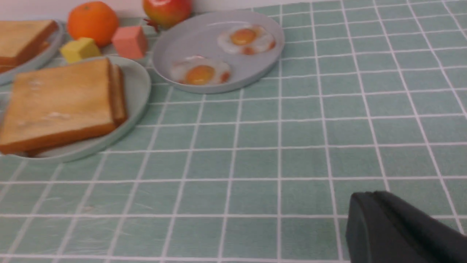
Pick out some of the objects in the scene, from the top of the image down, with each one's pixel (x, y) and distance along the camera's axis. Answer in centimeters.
1. orange fruit: [96, 20]; 50.8 cm
2. gray plate: [198, 35]; 52.3 cm
3. fried egg: [249, 39]; 48.5 cm
4. gray plate: [56, 40]; 53.8 cm
5. toasted bread slice: [20, 41]; 51.0 cm
6. red block: [131, 42]; 48.5 cm
7. toasted bread slice: [45, 45]; 53.4 cm
8. yellow block: [73, 51]; 47.3 cm
9. fried egg: [199, 70]; 44.3 cm
10. gray plate: [137, 83]; 44.7 cm
11. toasted bread slice: [53, 107]; 37.1 cm
12. toasted bread slice: [119, 114]; 37.9 cm

